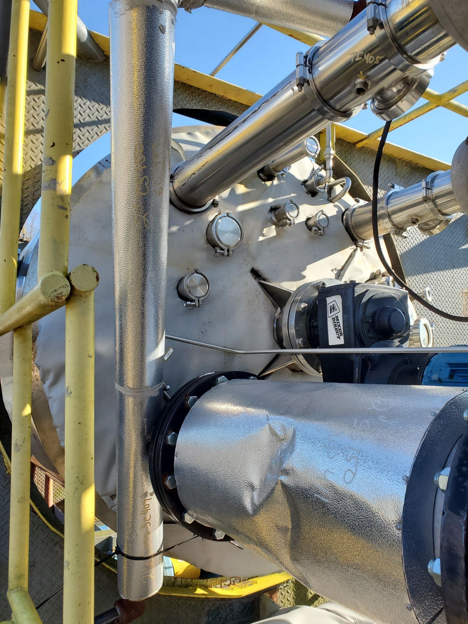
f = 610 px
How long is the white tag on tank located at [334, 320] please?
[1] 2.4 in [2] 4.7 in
2

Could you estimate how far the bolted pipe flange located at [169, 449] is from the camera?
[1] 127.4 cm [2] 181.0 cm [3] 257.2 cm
1

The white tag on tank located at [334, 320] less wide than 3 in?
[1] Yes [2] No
1

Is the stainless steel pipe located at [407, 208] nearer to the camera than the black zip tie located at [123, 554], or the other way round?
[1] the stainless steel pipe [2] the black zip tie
2

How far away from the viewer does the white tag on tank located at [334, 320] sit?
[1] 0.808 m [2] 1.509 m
2

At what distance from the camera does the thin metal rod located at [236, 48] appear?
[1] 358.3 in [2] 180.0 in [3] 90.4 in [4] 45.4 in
3

